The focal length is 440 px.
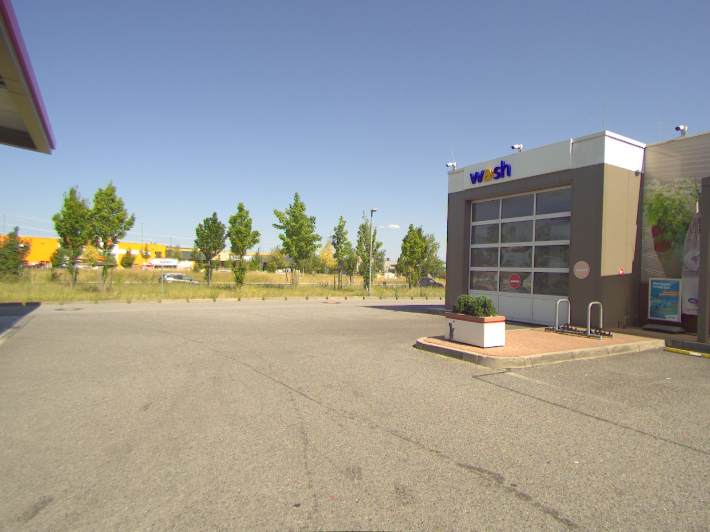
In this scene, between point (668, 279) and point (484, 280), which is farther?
point (484, 280)

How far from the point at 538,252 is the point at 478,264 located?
455 centimetres

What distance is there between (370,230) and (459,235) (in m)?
17.0

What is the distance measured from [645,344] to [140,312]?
41.8 ft

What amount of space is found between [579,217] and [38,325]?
42.1ft

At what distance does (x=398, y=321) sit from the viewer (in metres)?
11.3

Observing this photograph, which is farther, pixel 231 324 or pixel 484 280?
pixel 484 280

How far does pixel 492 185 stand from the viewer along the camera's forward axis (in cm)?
1274

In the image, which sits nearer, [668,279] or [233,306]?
[668,279]

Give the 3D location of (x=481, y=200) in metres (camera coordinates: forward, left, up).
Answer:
(15.17, -4.38, 2.18)

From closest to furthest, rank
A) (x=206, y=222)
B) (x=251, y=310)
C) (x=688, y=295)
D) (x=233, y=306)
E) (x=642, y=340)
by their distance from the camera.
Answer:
(x=642, y=340) → (x=688, y=295) → (x=251, y=310) → (x=233, y=306) → (x=206, y=222)

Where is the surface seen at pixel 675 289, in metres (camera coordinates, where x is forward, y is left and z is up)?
(9.64, -7.09, -0.49)

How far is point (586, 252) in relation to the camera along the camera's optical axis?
10245 millimetres

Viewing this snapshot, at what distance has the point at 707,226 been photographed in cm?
964

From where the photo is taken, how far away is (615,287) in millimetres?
10399

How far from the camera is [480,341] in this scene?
7.23m

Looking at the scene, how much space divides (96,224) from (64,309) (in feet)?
29.5

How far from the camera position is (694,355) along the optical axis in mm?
7594

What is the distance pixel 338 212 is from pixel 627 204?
24897 mm

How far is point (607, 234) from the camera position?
10.2 m

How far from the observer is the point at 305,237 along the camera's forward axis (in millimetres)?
30187

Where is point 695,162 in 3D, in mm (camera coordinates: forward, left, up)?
(9860, -7688, 2251)

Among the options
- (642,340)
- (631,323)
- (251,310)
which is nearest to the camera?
(642,340)
